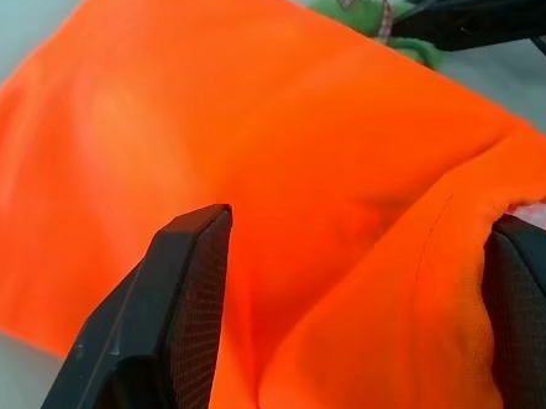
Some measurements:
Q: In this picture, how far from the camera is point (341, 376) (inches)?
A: 3.5 inches.
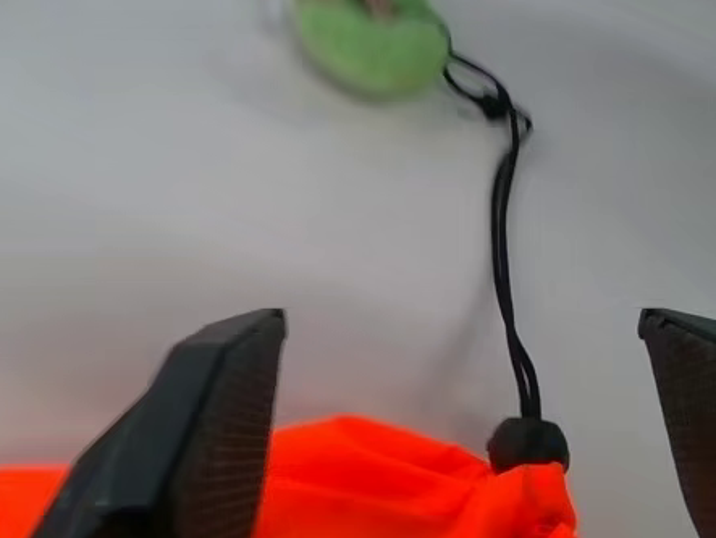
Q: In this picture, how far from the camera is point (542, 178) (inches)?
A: 8.4 inches.
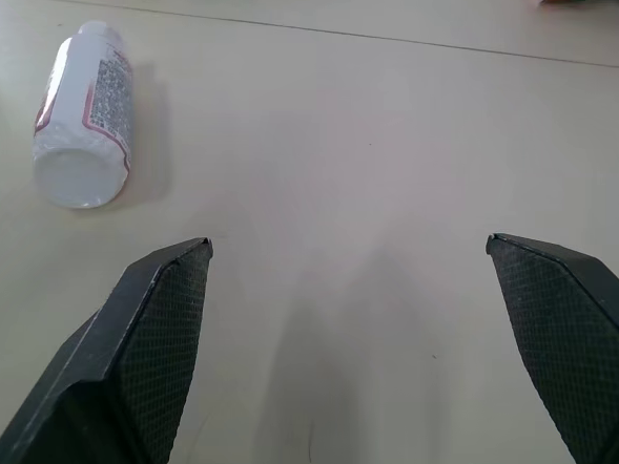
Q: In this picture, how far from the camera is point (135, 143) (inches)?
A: 8.2 inches.
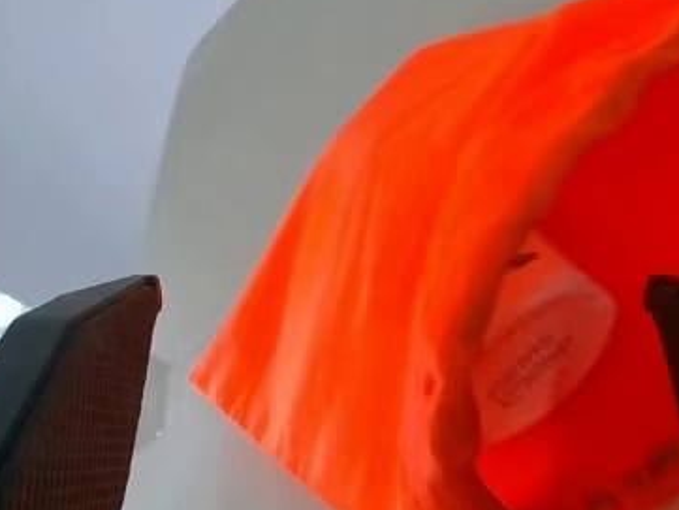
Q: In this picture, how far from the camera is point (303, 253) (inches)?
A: 9.6 inches.
